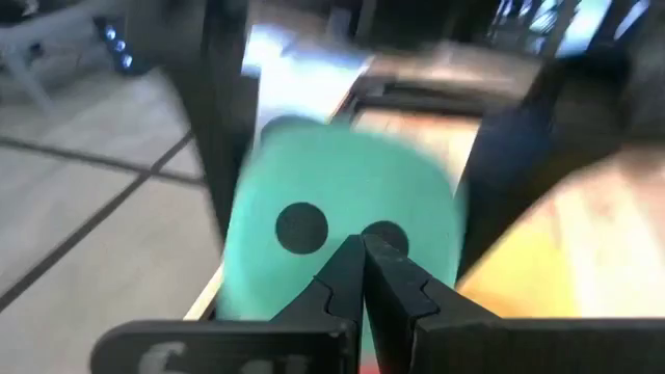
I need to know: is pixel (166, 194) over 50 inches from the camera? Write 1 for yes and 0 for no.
1

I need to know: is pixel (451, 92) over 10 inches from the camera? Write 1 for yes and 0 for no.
1

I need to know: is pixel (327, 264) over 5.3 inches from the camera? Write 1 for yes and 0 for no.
0

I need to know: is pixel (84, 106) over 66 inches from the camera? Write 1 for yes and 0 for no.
1

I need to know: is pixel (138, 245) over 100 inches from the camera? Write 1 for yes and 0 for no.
0

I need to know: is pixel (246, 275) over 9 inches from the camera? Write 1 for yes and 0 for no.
0

